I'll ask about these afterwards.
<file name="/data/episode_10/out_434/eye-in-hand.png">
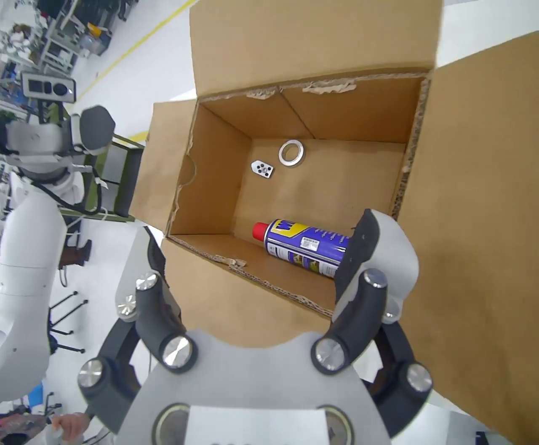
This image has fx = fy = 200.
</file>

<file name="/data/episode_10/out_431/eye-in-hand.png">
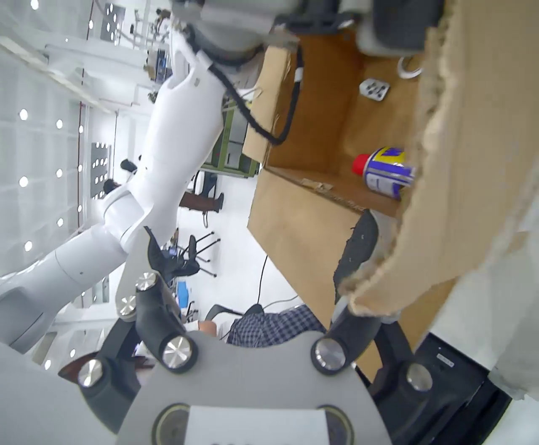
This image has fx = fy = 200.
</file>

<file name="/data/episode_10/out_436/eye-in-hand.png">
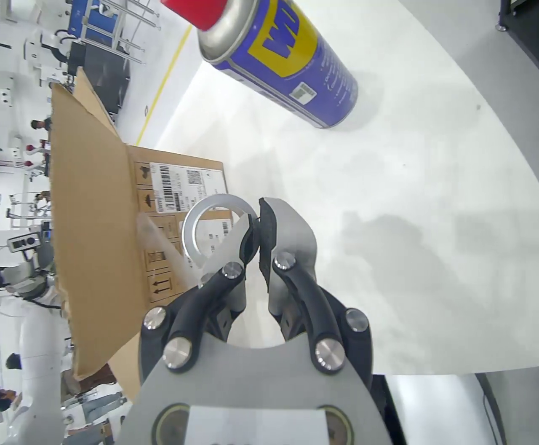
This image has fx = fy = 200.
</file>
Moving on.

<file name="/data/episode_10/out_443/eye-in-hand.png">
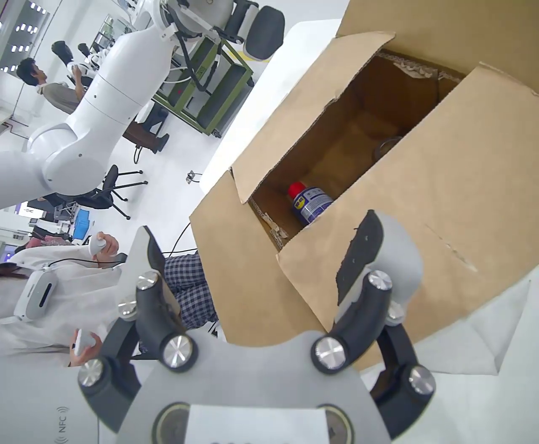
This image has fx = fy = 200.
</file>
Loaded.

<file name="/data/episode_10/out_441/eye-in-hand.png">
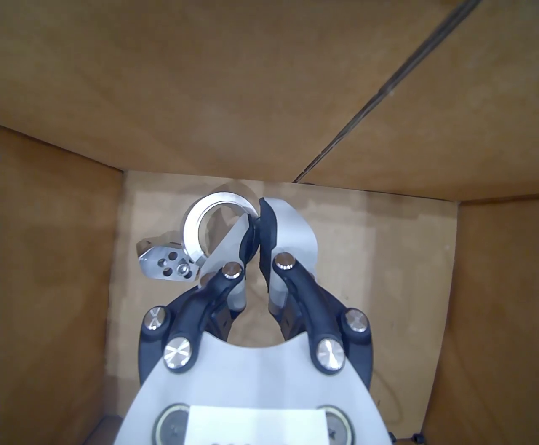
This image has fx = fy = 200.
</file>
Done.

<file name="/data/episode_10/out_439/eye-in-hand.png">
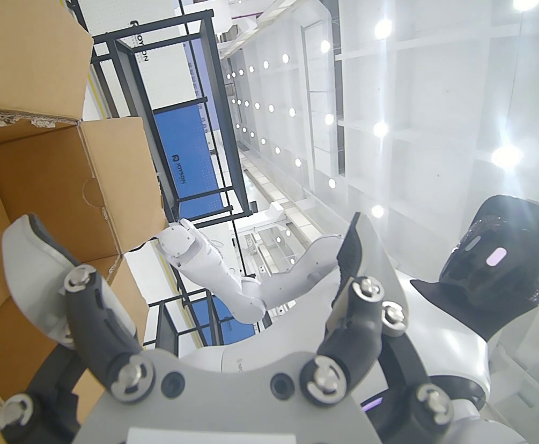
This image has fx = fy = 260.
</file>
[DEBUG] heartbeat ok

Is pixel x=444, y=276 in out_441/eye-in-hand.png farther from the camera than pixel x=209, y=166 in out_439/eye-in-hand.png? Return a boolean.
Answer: False
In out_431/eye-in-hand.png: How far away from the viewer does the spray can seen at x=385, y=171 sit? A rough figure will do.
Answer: 10 inches.
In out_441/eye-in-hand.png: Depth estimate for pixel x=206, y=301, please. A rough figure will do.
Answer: 3 inches.
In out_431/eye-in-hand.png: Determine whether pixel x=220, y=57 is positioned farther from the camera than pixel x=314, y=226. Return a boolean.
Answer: False
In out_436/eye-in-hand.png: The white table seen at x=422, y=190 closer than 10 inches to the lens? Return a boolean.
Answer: True
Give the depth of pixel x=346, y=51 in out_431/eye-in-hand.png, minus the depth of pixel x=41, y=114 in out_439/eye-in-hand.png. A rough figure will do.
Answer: 4 inches.
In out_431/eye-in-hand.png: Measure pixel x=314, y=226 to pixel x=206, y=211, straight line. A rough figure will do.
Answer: 115 inches.
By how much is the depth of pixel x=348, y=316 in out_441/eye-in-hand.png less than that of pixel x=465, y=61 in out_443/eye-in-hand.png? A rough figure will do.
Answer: 3 inches.
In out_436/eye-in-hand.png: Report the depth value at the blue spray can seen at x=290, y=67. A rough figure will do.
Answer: 6 inches.
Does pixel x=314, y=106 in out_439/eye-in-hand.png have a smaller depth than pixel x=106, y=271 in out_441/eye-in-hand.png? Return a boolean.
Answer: False
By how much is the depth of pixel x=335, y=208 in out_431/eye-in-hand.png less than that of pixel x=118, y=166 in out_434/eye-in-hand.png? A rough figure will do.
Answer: 58 inches.
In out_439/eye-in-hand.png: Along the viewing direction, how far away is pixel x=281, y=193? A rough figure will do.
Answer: 329 inches.
